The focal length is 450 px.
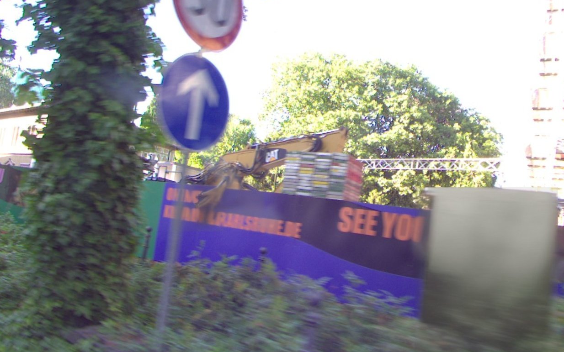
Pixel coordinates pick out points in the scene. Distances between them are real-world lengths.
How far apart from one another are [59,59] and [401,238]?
450cm

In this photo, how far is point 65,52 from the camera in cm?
394

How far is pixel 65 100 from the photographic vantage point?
3763mm

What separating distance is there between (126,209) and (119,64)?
116cm

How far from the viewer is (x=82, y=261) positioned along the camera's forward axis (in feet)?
12.1

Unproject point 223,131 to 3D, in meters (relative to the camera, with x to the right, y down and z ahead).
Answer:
(-0.39, -0.28, 3.12)

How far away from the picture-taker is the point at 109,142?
12.2 ft

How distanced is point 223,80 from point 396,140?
119 ft

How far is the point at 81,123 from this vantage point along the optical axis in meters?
3.86

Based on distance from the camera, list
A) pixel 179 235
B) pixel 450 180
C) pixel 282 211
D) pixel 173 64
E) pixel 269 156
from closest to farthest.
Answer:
pixel 173 64 < pixel 282 211 < pixel 179 235 < pixel 269 156 < pixel 450 180

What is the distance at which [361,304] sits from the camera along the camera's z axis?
6.13 metres

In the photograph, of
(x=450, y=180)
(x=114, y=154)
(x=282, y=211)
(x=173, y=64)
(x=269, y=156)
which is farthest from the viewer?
(x=450, y=180)

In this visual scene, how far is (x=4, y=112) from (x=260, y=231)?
5698 centimetres

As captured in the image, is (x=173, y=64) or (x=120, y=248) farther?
(x=120, y=248)

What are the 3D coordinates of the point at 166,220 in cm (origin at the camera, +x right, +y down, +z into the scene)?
(-216, 83, 866)

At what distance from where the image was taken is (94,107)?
3921 mm

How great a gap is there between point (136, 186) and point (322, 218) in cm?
330

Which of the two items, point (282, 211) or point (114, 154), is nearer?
point (114, 154)

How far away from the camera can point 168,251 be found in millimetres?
8496

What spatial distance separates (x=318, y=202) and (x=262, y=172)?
24.8 feet

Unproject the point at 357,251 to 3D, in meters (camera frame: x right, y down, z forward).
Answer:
(1.09, 1.05, 6.39)

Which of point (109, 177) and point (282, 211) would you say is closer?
point (109, 177)

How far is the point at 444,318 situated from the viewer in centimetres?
567
